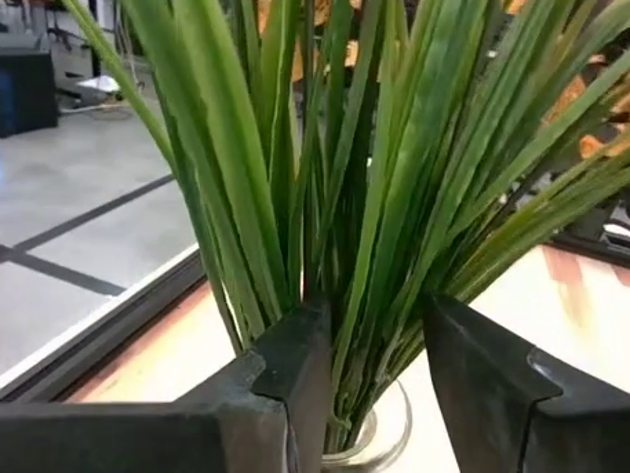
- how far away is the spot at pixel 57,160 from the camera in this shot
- 273.7 cm.
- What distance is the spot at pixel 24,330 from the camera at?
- 146.9 cm.
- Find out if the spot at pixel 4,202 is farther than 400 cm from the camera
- No.
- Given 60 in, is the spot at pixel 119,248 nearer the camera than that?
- No.
